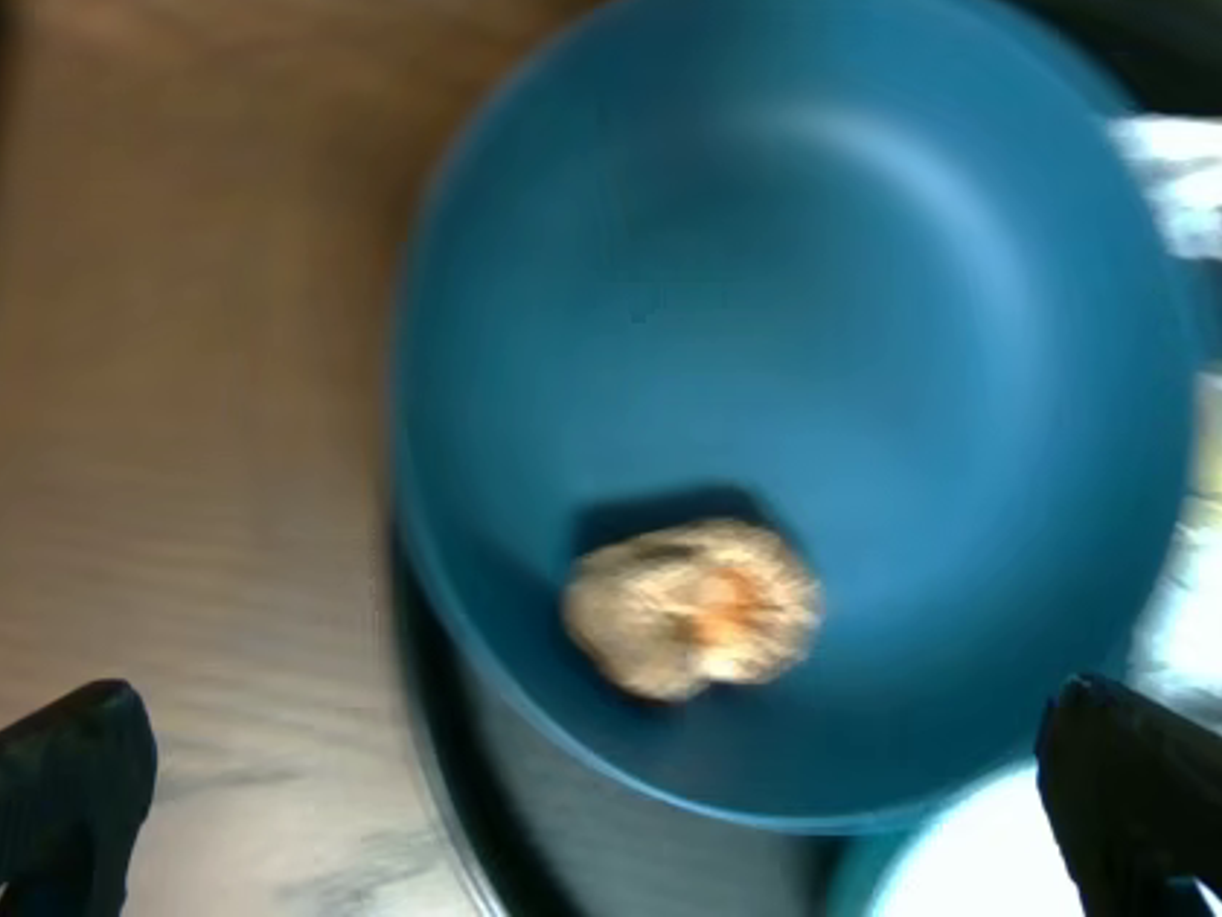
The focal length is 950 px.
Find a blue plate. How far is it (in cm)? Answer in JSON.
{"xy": [804, 301], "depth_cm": 26.9}
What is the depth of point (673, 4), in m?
0.223
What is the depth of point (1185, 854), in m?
0.074
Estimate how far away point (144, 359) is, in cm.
24.7
